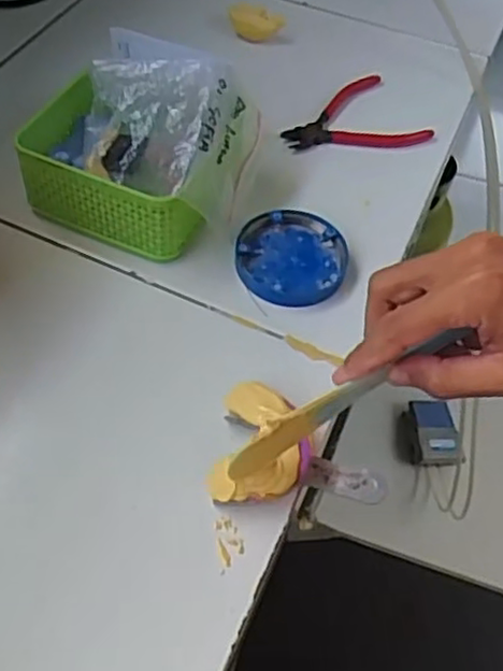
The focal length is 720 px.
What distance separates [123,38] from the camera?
0.52 m

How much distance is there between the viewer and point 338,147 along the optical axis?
23.30 inches

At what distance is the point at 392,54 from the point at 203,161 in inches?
13.15

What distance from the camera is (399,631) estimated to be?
3.908ft

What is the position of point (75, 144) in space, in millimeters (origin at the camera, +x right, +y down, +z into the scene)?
(-133, -145, 530)

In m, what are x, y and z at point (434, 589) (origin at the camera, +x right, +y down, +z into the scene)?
(0.294, 0.408, 1.231)

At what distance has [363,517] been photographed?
1.27m

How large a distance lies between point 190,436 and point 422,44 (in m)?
0.49

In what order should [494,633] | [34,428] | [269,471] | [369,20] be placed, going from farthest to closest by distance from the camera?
[494,633], [369,20], [34,428], [269,471]

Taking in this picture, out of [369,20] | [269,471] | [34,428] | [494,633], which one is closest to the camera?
[269,471]

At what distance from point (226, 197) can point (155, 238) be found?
2.24 inches

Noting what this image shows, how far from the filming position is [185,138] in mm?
469

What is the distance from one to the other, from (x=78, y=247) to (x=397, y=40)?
16.05 inches

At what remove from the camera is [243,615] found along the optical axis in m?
0.38

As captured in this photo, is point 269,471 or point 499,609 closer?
point 269,471

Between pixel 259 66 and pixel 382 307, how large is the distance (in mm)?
405

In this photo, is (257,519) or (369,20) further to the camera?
(369,20)

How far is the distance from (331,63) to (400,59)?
68 millimetres

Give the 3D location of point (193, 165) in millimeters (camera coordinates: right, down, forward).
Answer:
(-38, -112, 465)

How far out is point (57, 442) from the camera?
432 millimetres

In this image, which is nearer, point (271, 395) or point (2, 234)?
point (271, 395)

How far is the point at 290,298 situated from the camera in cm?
48.6

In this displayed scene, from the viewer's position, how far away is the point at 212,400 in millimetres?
445
